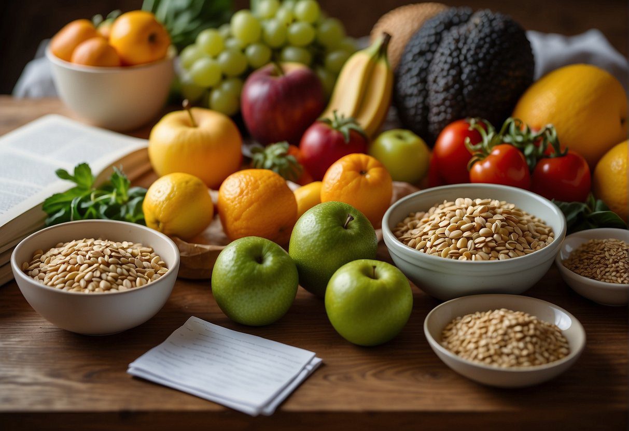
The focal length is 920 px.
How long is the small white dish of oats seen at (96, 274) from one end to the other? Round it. 14 cm
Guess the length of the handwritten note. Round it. 14 cm
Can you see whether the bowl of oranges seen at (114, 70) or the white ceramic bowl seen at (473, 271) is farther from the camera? the bowl of oranges
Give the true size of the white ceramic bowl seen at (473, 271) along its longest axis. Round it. 15 cm
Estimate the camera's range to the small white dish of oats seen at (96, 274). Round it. 78 cm
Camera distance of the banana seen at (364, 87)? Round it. 111 cm
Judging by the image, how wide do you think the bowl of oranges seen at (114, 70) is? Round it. 15 cm
